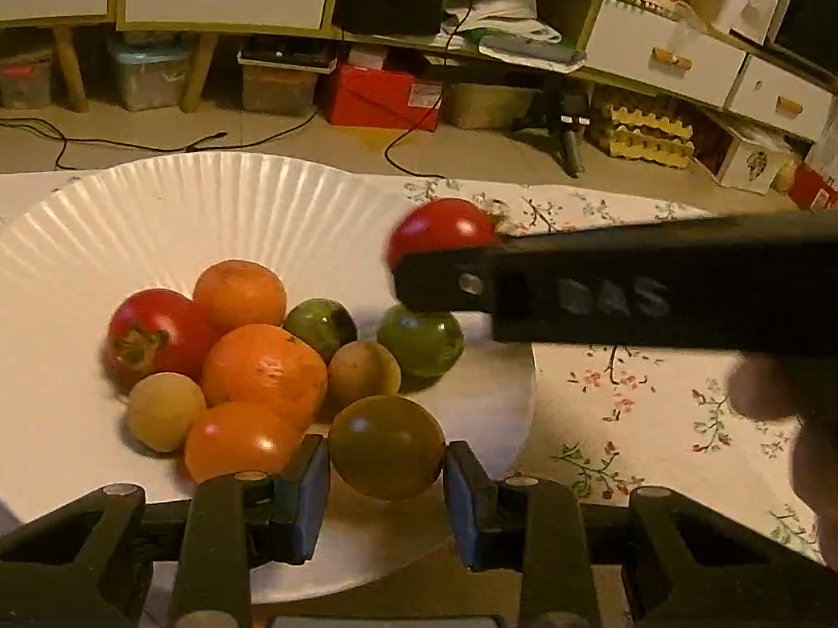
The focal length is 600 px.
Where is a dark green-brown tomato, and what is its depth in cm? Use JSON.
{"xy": [388, 445], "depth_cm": 14.6}
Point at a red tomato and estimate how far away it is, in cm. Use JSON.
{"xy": [444, 227], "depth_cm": 18.0}
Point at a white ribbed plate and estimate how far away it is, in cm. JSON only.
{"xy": [82, 248], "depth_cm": 22.5}
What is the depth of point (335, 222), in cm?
27.4
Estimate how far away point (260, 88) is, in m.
1.096
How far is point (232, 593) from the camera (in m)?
0.066
